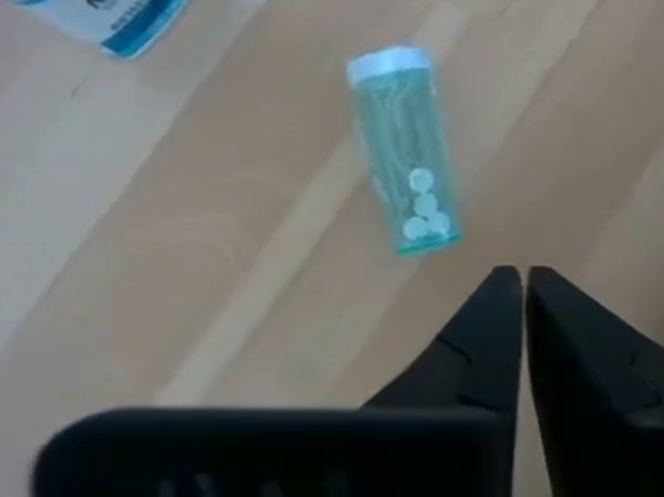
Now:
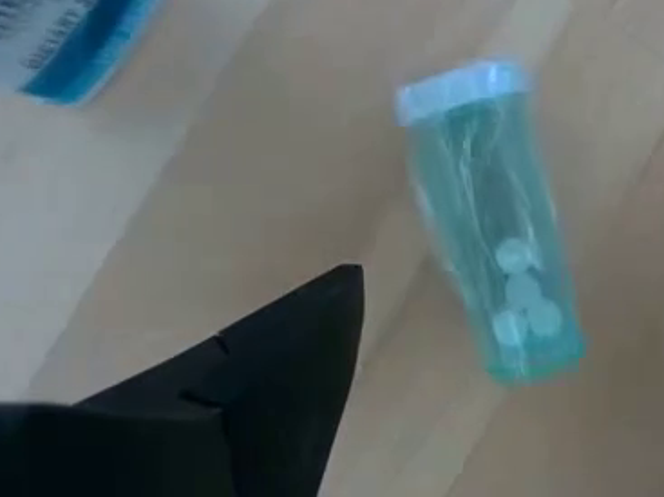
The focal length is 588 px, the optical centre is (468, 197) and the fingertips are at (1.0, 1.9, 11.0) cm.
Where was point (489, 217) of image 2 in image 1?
[404, 153]
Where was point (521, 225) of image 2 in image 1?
[426, 160]
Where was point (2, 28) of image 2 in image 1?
[107, 3]
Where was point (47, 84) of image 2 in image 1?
[117, 41]
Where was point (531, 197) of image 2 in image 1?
[431, 143]
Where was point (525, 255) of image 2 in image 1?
[428, 180]
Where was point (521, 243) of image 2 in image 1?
[426, 172]
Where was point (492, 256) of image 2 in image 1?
[405, 179]
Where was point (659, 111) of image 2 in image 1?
[526, 91]
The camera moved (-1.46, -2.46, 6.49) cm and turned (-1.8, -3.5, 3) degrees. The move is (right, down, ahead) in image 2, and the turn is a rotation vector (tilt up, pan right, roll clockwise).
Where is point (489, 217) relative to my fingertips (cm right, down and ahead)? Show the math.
Same point in image 1: (404, 153)
Lens distortion: small
With the camera's turn undone = (404, 153) rotated by (1.8, 3.5, -3) degrees = (437, 137)
Shift in y = 137 - 217 = -80 px
Pixels from centre = 137 - 197 = -60 px
Depth = (focal length × move down - pixels from centre × move ahead) / shift = (588 × (-2.46) - (-60) × 6.49) / (-80) = (-1446.48 - (-389.4)) / (-80) = -1057.08 / (-80) = 13.2 cm
Right of the camera = (x - centre x) × depth / focal length = (489 - 468) × 13.2 / 588 = 0.5 cm
Down from the camera = (y - centre y) × depth / focal length = (217 - 197) × 13.2 / 588 = 0.4 cm
From the fingertips = (right, down, depth) - fingertips = (0.5, 0.4, 13.2) - (1.0, 1.9, 11.0) = (-0.5, -1.5, 2.2) cm
Between the fingers? no
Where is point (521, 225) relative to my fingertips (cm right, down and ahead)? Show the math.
Same point in image 1: (426, 160)
Lens distortion: small
With the camera's turn undone = (426, 160) rotated by (1.8, 3.5, -3) degrees = (460, 143)
Shift in y = 143 - 225 = -82 px
Pixels from centre = 143 - 197 = -54 px
Depth = (focal length × move down - pixels from centre × move ahead) / shift = (588 × (-2.46) - (-54) × 6.49) / (-82) = (-1446.48 - (-350.46)) / (-82) = -1096.02 / (-82) = 13.4 cm
Right of the camera = (x - centre x) × depth / focal length = (521 - 468) × 13.4 / 588 = 1.2 cm
Down from the camera = (y - centre y) × depth / focal length = (225 - 197) × 13.4 / 588 = 0.6 cm
From the fingertips = (right, down, depth) - fingertips = (1.2, 0.6, 13.4) - (1.0, 1.9, 11.0) = (0.2, -1.3, 2.4) cm
Between the fingers? no
